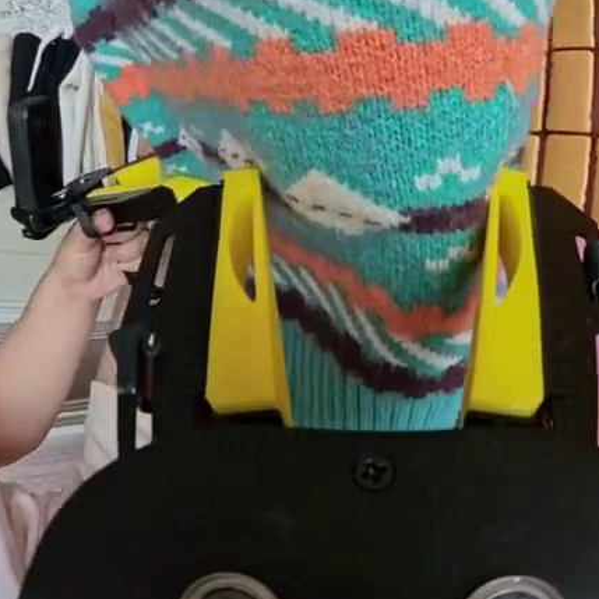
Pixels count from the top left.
The z-distance from the camera to the spot at pixel column 224, row 239 is ninety-four millimetres.
As for the spot at pixel column 588, row 464 and the spot at pixel column 175, row 377, the farther away is the spot at pixel column 175, row 377.
From the look of it, the spot at pixel column 522, row 215 is eighty-four millimetres from the camera.
